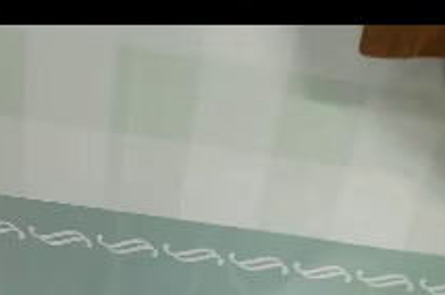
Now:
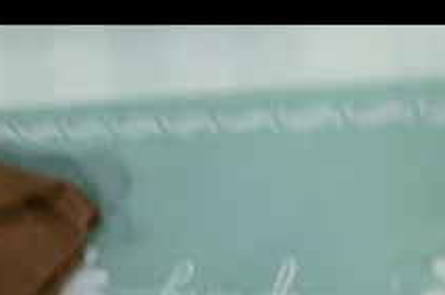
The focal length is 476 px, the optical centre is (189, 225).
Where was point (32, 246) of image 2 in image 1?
out of view
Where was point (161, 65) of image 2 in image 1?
[159, 197]
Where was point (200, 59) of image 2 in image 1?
[205, 201]
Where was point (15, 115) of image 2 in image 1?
out of view
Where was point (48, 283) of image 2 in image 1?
out of view
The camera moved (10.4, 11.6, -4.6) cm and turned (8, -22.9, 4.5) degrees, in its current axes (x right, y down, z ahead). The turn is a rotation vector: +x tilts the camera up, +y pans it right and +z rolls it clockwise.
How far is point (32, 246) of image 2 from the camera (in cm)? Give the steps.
Match in image 1: out of view, so can't triangulate
Depth by eye ≈ 34.4 cm
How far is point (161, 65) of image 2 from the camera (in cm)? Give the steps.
Match in image 1: (159, 197)
Lens distortion: small
With the camera's turn undone = (159, 197) rotated by (-8, 22.9, -4.5) degrees = (356, 259)
Shift in x = 356 - 161 = 195 px
Pixels from centre = 356 - 189 = 167 px
Depth = (focal length × move right - pixels from centre × move ahead) / shift = (476 × 10.4 - 167 × (-4.6)) / 195 = (4950.4 - (-768.2)) / 195 = 5718.6 / 195 = 29.3 cm
